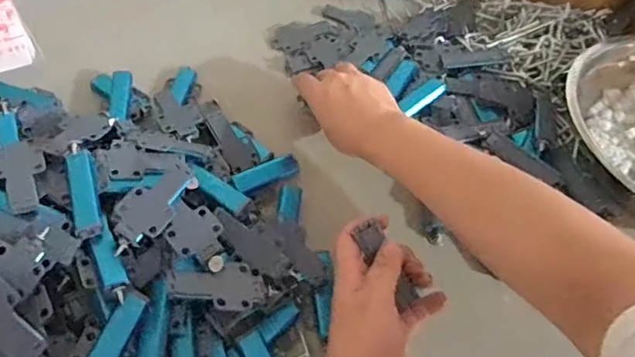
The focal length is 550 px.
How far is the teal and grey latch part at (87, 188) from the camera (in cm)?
46.2
